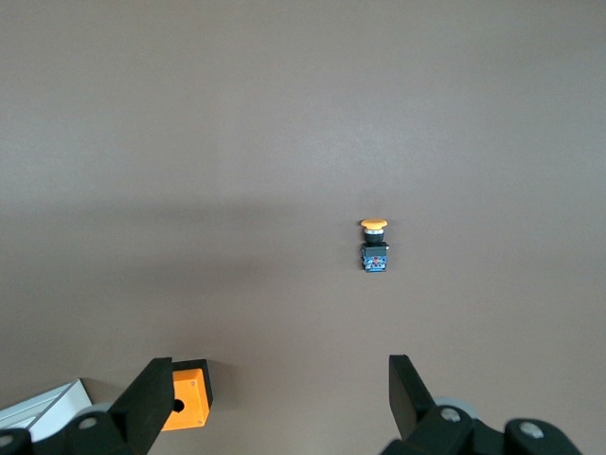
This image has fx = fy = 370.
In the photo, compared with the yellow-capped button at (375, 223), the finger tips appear lower.
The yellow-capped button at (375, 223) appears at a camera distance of 54.3 centimeters.
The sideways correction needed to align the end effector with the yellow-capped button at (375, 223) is 11.8 centimeters to the right.
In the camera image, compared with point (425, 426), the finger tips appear higher.
